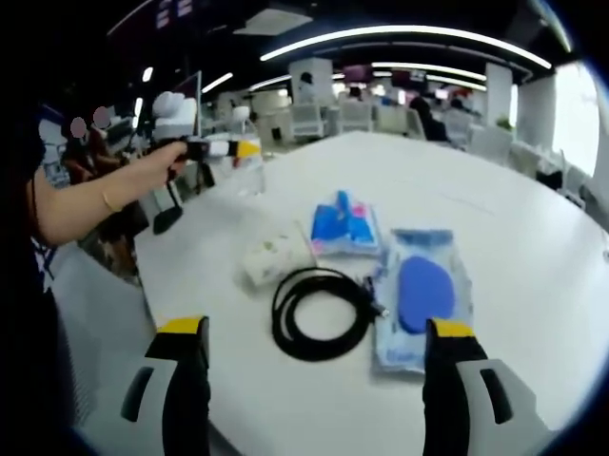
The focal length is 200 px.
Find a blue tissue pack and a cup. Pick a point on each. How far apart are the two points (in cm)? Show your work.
Blue tissue pack: at (422, 282), depth: about 21.6 cm
Cup: at (282, 252), depth: about 22.7 cm
Gap across the image: about 17.3 cm
Depth gap = 22.7 - 21.6 = 1.1 cm
Total distance = sqrt(gap across the image^2 + depth gap^2) = sqrt(17.3^2 + 1.1^2) = 17.3 cm
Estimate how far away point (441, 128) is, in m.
1.524
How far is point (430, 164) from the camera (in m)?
0.561
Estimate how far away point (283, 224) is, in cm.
36.5
